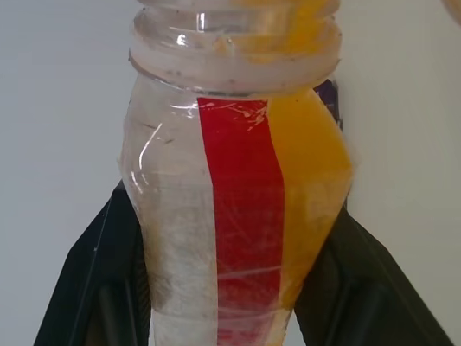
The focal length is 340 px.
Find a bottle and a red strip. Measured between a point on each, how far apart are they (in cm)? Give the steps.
Bottle: pixel (242, 236), depth ~ 6.1 cm
Red strip: pixel (256, 223), depth ~ 6.0 cm
Offset across the image ~ 0.3 cm
Depth offset = 6.1 - 6.0 = 0.1 cm
Distance = sqrt(offset across the image**2 + depth offset**2) = sqrt(0.3**2 + 0.1**2) = 0.3 cm
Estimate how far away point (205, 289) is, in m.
0.068
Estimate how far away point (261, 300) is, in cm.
6.9
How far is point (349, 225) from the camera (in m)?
0.064
